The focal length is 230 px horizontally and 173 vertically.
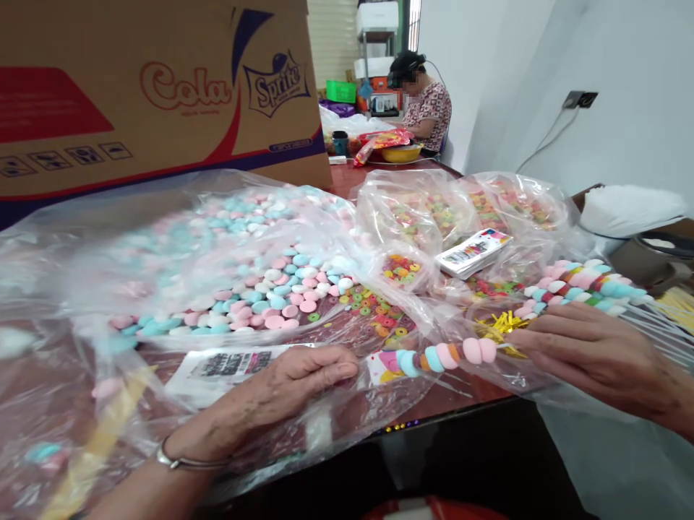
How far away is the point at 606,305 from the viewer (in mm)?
255

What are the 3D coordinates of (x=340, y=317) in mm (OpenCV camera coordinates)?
(-7, 122, 369)

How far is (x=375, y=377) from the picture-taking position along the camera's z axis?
0.684ft

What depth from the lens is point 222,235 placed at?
48.4 centimetres

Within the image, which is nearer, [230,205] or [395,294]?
[395,294]

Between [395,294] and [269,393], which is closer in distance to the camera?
[269,393]

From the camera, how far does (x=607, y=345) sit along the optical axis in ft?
0.423

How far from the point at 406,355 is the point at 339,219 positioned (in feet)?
1.206

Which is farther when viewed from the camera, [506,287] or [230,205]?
[230,205]

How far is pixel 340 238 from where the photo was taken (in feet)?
1.423

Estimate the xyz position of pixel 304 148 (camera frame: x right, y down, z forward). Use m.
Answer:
(-0.118, -0.434, 0.690)

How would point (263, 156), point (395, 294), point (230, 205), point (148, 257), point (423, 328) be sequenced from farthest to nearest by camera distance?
point (263, 156)
point (230, 205)
point (148, 257)
point (395, 294)
point (423, 328)

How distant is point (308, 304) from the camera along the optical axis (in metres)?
0.387

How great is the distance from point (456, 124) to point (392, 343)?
2.653 meters

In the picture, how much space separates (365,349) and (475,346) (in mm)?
167

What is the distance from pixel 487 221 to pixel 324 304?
1.359 ft

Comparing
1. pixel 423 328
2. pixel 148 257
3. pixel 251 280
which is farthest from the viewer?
pixel 148 257

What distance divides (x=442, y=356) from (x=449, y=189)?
0.467 metres

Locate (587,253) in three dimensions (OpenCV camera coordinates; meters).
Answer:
(0.431, -0.016, 0.342)

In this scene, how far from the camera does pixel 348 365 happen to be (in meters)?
0.226

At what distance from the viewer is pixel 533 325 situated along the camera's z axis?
0.173 meters

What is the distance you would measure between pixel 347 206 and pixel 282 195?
14.9 centimetres

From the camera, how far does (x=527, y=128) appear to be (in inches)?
47.40
